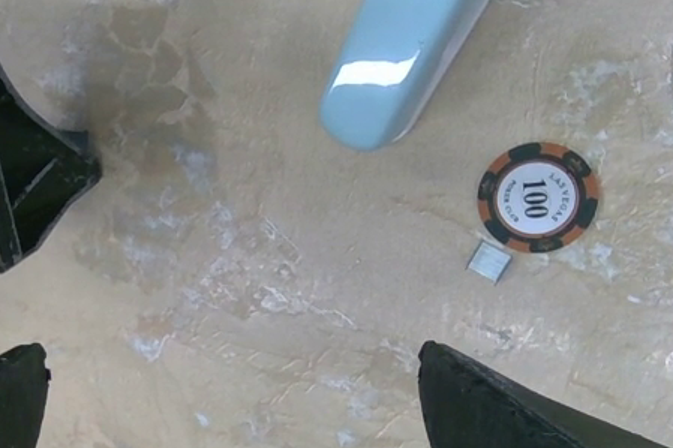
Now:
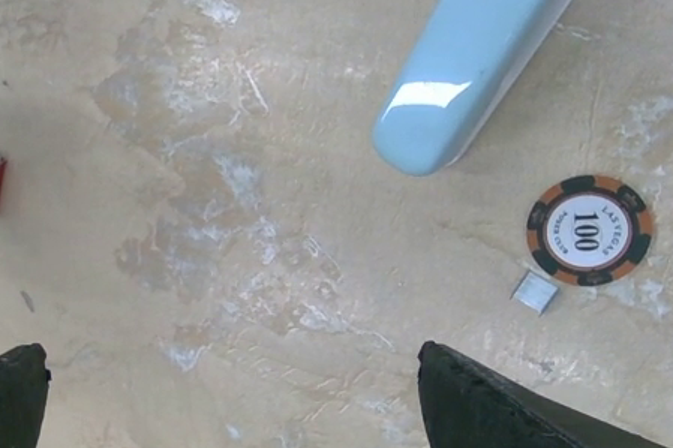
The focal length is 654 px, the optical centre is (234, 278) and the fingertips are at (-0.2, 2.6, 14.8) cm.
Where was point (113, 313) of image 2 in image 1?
[75, 308]
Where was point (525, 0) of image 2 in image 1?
out of view
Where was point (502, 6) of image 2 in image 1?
out of view
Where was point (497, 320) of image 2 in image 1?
[454, 292]
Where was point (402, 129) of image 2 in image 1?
[348, 107]
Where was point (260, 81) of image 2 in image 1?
[207, 64]
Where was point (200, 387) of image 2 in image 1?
[166, 376]
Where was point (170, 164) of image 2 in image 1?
[122, 153]
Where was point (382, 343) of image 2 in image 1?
[344, 322]
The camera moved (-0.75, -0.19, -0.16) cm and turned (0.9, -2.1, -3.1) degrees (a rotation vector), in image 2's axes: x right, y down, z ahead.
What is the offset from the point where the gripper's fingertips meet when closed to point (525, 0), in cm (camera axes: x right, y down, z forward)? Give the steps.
Match in image 1: out of view, so can't triangulate
Depth ≈ 18.4 cm
Right of the camera = (x - centre x) * depth / focal length = (525 - 234) * 18.4 / 654 = 8.2 cm
Down from the camera = (y - centre y) * depth / focal length = (0 - 278) * 18.4 / 654 = -7.8 cm
Offset = (right, down, depth) - fingertips = (8.2, -7.8, 18.4) - (-0.2, 2.6, 14.8) = (8.4, -10.4, 3.6) cm
Is that point where the fingertips would close? no
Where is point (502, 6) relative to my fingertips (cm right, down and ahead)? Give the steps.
Match in image 1: out of view, so can't triangulate
Depth ≈ 18.7 cm
Right of the camera ≈ 7.8 cm
Down from the camera ≈ -7.9 cm
Offset = (right, down, depth) - fingertips = (7.8, -7.9, 18.7) - (-0.2, 2.6, 14.8) = (8.0, -10.5, 3.9) cm
Is that point where the fingertips would close? no
